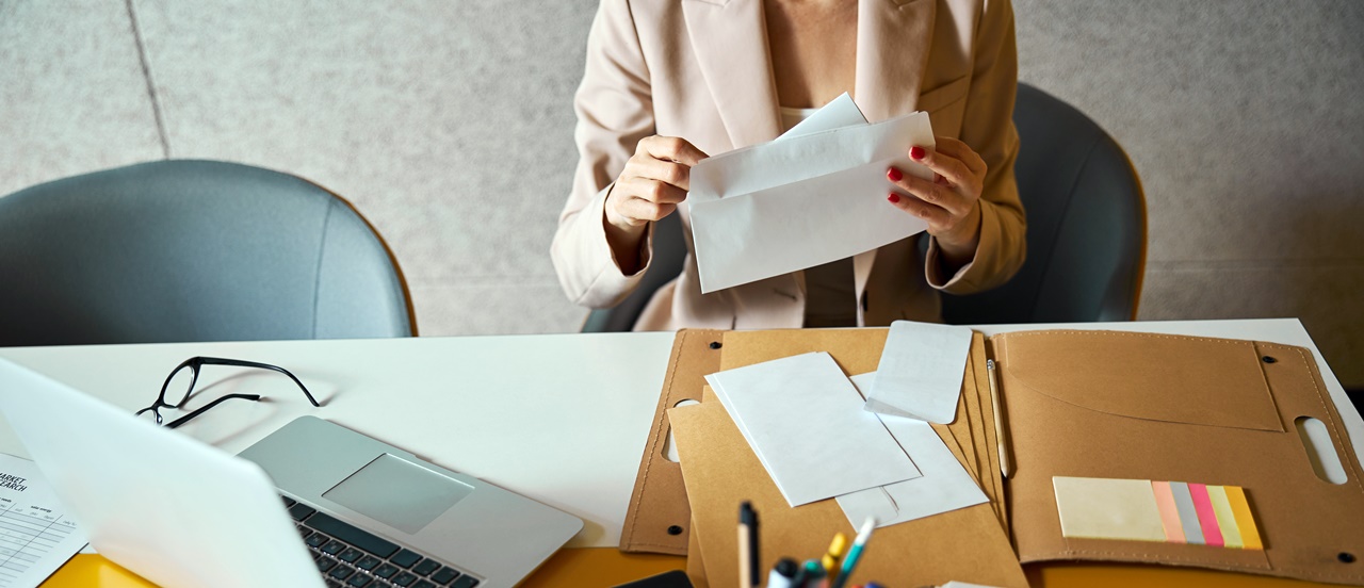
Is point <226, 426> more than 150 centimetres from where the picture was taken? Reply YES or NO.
NO

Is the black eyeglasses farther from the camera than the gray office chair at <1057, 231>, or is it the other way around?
the gray office chair

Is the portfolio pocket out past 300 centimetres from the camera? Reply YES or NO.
NO

